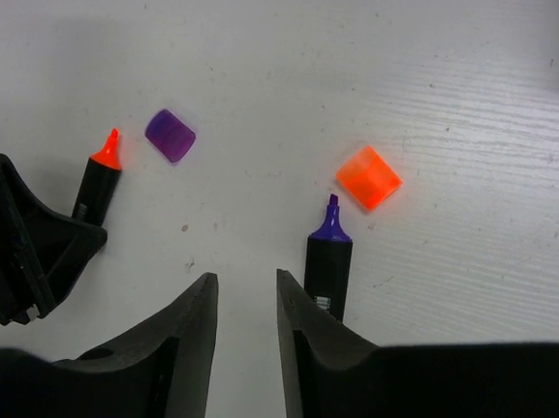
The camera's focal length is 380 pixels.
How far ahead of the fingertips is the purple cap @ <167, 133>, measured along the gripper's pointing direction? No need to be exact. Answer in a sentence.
The approach-axis offset between the TCP and the purple cap @ <167, 133> is 142 mm.
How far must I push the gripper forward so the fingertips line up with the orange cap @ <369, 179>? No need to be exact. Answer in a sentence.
Projected onto the approach axis, the distance from the fingertips to the orange cap @ <369, 179> comes to 85 mm.
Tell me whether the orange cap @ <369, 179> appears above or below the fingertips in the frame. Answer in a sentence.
The orange cap @ <369, 179> appears above the fingertips in the frame.
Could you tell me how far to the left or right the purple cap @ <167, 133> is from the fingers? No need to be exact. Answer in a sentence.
The side-to-side move that centers the gripper on the purple cap @ <167, 133> is 59 mm to the left.
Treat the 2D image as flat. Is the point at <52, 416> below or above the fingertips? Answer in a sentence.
In the 2D image, the point at <52, 416> is below the fingertips.
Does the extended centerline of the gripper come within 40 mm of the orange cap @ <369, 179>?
No
